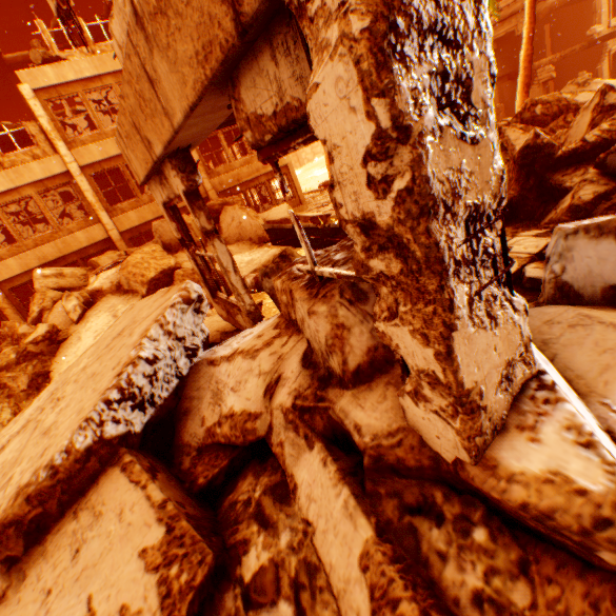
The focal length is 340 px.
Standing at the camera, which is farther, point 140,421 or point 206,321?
point 206,321

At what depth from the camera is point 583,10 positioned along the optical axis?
23.0 metres

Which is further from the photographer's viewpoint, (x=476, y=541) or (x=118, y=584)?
(x=118, y=584)

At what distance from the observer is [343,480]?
1.91 m

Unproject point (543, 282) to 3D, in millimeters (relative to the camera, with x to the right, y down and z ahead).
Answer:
(2003, -216, 2847)

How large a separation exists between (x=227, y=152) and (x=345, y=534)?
18.9 m

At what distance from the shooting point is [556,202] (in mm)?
4770

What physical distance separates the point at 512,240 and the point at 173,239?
37.5ft

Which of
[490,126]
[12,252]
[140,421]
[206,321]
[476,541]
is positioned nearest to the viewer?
[490,126]

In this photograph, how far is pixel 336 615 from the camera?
1.59 metres

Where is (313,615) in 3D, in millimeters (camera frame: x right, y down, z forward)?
(25, 1487, 1639)

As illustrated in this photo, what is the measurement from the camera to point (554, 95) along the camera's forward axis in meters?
7.38

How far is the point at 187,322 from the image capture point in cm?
358

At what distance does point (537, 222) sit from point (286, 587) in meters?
5.48

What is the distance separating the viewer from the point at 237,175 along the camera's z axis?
17.9m

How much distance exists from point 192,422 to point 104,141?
16259 mm

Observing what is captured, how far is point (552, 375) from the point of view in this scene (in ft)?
5.65

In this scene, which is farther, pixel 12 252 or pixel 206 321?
pixel 12 252

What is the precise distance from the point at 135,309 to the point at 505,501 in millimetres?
4195

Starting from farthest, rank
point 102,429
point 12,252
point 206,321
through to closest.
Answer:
point 12,252 → point 206,321 → point 102,429

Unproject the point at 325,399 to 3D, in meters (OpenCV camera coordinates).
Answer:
(0.12, 0.61, 2.23)

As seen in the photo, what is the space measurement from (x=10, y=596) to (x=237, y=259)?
9.12m

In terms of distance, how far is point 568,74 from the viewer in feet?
83.2
